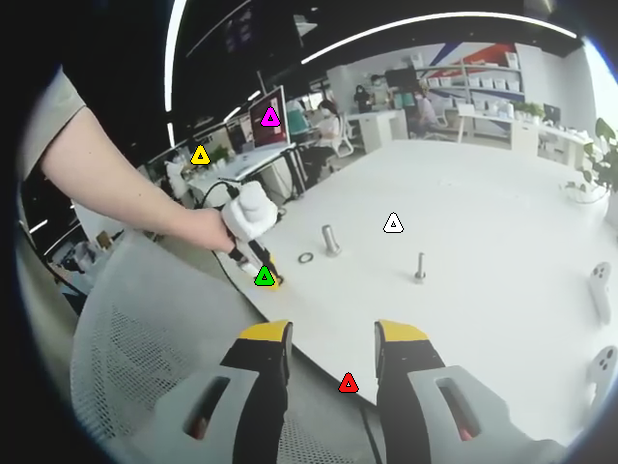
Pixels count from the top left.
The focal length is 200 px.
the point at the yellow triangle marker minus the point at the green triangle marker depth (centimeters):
325.5
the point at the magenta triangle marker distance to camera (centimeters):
72.7
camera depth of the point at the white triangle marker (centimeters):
45.7
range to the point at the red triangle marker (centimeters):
20.7
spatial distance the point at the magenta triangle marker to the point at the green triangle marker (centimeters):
68.6
